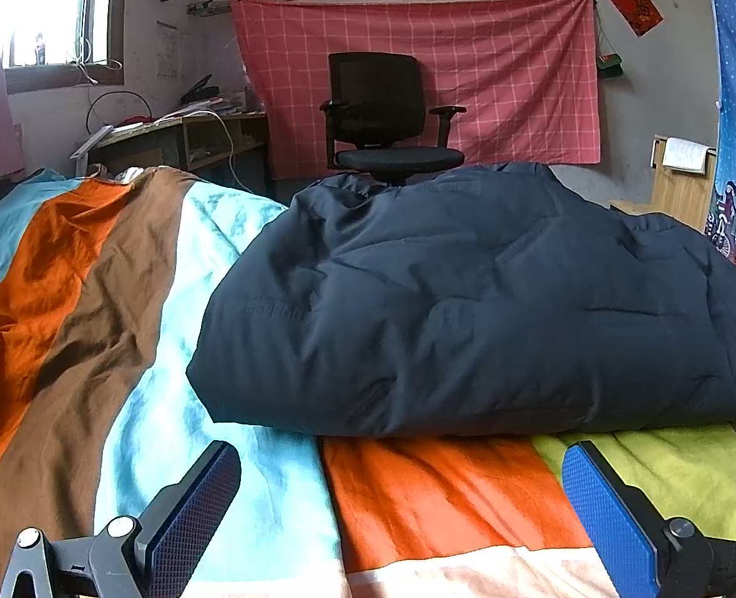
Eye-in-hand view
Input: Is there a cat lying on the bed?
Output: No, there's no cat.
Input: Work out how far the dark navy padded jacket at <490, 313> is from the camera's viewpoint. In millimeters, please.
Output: About 218 millimetres
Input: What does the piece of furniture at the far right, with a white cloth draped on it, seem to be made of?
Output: It seems to be made of light-coloured wood.
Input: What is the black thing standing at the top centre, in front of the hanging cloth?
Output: An office chair
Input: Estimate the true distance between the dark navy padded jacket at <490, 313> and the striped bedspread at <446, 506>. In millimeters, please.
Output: About 127 millimetres
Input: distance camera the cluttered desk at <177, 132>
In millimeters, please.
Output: About 842 millimetres
